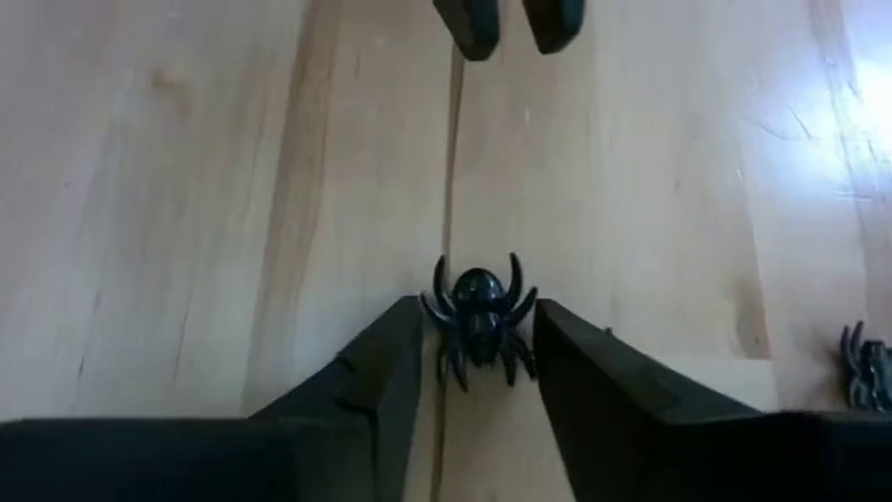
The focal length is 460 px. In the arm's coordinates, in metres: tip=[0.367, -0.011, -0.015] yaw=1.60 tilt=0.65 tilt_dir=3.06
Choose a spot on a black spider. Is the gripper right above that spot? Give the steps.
Black spider: pixel (478, 318)
Spot straight below the gripper: (484, 324)
Gap right in the image ≈ -0.003 m
Gap up in the image ≈ 0.001 m
Image right, in the arm's axes = (cos(yaw), sin(yaw)) = (cos(1.60), sin(1.60)) = (-0.029, 1.000)
Image up, in the arm's axes = (-sin(yaw), cos(yaw)) = (-1.000, -0.029)
Move = gap right × image right + gap up × image up = -0.003 × (-0.029, 1.000) + 0.001 × (-1.000, -0.029) = (-0.001, -0.003) m
Goal = tip + move = (0.367, -0.011) + (-0.001, -0.003) = (0.366, -0.014) m
Distance to move = √((-0.001)² + (-0.003)²) = 0.003 m
Lined up (within 0.02 m)? 0.003 < 0.02, so yes
